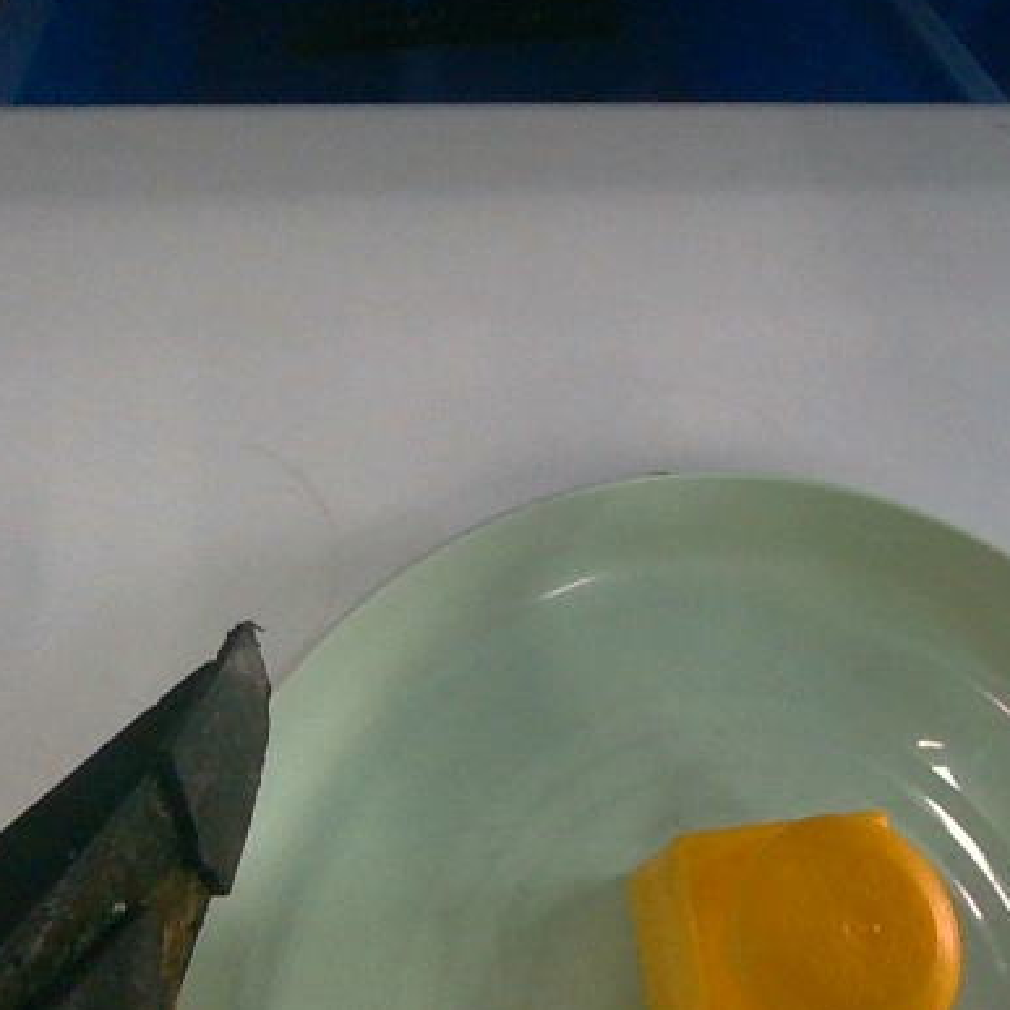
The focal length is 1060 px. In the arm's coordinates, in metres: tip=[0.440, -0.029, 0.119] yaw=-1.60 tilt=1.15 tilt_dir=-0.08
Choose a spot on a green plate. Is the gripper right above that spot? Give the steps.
Green plate: at (525, 705)
Spot straight below the gripper: (601, 902)
Gap right in the picture: about -0.012 m
Gap up in the picture: about 0.031 m
Picture right, in the arm's axes = (cos(yaw), sin(yaw)) = (cos(-1.60), sin(-1.60)) = (-0.029, -1.000)
Picture up, in the arm's axes = (-sin(yaw), cos(yaw)) = (1.000, -0.029)
Move = gap right * picture right + gap up * picture up = -0.012 * (-0.029, -1.000) + 0.031 * (1.000, -0.029) = (0.031, 0.011) m
Target = tip + move = (0.440, -0.029) + (0.031, 0.011) = (0.471, -0.018) m
Length of the move = sqrt(0.031^2 + 0.011^2) = 0.033 m
Lined up (within 0.02 m)? 0.033 >= 0.02, so no
